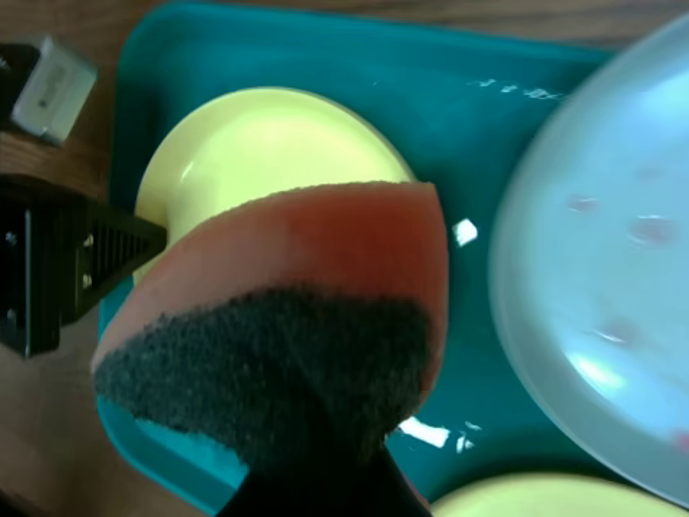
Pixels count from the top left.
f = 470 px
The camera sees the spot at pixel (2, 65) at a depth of 6.8 in.
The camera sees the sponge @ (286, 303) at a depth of 2.7 in.
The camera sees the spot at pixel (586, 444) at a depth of 7.4 in.
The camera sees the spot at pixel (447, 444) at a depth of 9.3 in.
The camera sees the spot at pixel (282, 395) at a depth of 2.7 in.
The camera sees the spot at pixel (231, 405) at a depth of 2.7 in.
